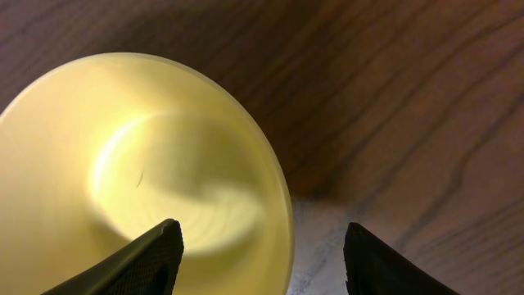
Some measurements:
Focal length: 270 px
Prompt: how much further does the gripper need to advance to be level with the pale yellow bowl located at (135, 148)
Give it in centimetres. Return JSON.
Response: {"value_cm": 4.9}

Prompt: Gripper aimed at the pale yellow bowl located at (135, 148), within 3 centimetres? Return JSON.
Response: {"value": false}

